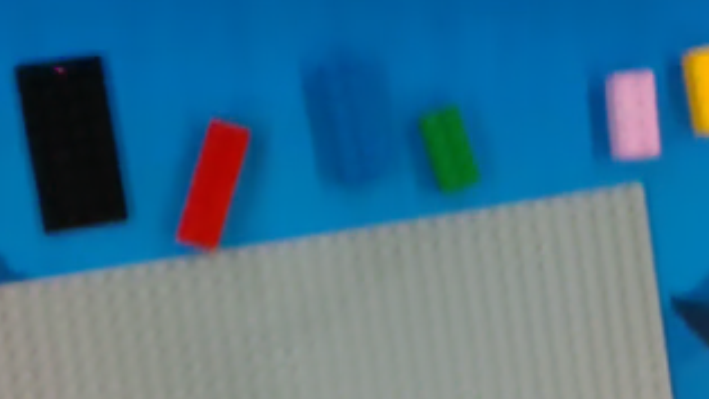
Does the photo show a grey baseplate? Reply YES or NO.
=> YES
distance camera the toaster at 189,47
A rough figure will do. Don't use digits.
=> toaster not found
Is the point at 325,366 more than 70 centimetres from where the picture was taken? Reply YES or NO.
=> NO
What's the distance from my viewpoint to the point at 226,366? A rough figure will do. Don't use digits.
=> forty centimetres
